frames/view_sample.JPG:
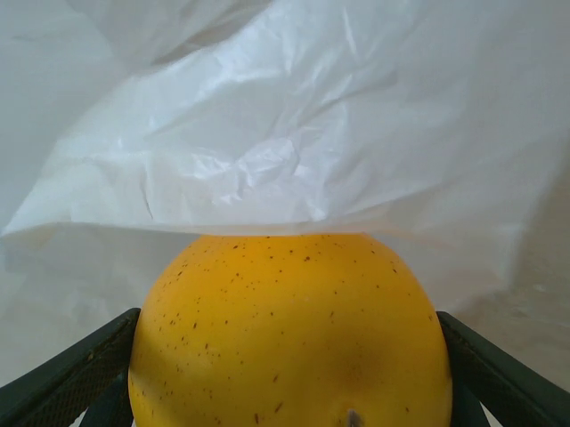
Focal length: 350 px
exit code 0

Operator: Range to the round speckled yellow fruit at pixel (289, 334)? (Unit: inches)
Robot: 2.6 inches
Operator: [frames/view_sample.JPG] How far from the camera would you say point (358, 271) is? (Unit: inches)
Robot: 3.1 inches
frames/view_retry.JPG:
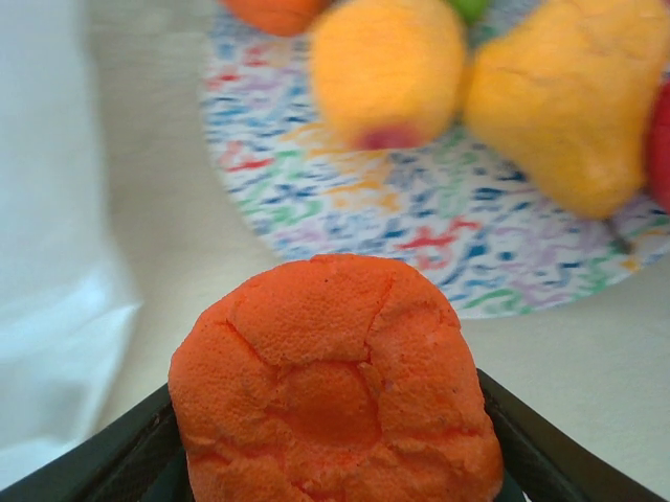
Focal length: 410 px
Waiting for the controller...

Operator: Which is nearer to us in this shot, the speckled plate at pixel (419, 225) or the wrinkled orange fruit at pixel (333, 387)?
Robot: the wrinkled orange fruit
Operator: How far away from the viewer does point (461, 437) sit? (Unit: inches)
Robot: 2.8 inches
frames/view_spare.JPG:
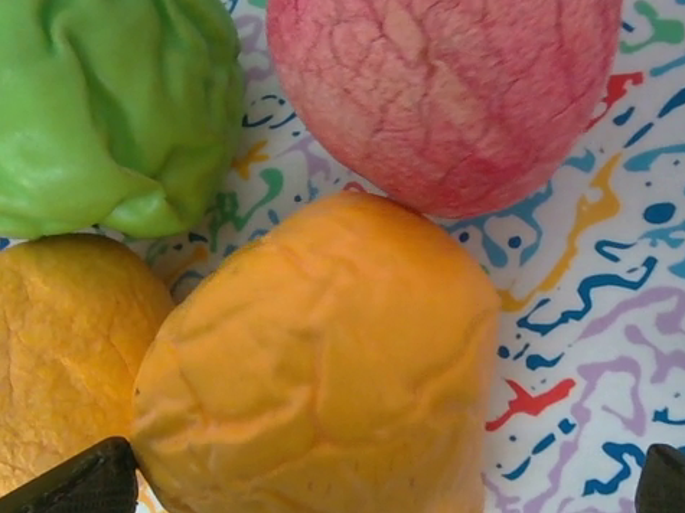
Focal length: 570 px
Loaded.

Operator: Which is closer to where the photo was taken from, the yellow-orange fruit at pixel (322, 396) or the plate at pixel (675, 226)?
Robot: the yellow-orange fruit
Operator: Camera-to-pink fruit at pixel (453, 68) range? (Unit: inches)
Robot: 3.2 inches
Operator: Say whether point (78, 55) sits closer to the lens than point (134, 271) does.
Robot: yep
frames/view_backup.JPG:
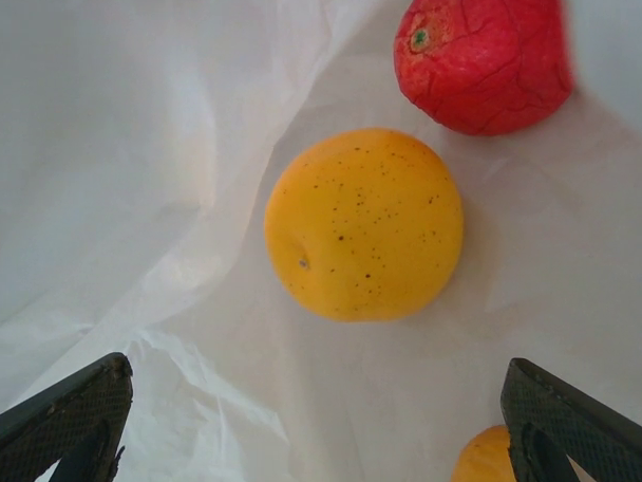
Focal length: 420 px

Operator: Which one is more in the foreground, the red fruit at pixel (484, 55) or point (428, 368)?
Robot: the red fruit at pixel (484, 55)
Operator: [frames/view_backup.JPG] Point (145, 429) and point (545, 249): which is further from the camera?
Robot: point (145, 429)
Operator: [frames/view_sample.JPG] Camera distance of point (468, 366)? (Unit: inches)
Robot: 2.9 inches
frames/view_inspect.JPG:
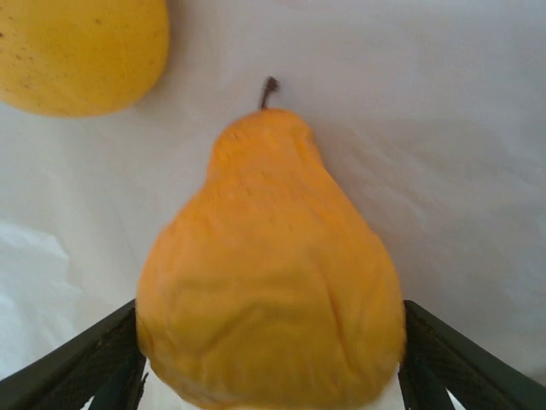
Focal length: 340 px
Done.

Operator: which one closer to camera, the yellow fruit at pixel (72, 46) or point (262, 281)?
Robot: point (262, 281)
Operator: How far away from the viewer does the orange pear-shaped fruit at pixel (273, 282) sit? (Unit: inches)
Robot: 2.8 inches
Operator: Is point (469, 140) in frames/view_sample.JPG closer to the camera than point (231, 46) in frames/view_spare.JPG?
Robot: nope
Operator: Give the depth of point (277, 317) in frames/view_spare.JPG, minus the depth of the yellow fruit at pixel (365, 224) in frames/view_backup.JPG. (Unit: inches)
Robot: -2.5 inches
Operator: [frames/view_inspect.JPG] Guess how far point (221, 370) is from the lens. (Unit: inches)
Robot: 2.8 inches
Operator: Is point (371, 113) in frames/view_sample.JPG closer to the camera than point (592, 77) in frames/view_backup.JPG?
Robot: nope
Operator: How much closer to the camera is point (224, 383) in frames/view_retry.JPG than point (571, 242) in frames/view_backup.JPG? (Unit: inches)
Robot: 3.0 inches
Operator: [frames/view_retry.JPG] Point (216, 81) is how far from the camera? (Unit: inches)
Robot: 8.7 inches
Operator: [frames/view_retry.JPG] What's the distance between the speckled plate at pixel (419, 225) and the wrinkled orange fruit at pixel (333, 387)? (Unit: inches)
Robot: 5.1 inches
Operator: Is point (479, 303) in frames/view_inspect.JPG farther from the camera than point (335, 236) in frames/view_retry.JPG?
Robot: nope
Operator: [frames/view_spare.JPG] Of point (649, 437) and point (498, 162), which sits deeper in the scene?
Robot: point (649, 437)
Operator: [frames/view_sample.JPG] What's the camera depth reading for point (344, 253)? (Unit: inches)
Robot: 3.2 inches
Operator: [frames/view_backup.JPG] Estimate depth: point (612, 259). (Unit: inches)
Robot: 5.5 inches
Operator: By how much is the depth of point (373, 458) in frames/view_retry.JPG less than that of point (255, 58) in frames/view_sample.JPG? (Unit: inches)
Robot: 6.4 inches
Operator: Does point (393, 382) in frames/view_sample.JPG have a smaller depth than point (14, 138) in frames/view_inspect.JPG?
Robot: yep
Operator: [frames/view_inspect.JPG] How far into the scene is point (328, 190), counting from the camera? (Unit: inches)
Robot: 3.4 inches
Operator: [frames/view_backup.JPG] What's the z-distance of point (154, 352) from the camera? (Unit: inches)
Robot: 14.0 inches
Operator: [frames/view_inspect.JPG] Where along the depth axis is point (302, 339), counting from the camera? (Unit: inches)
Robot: 2.7 inches
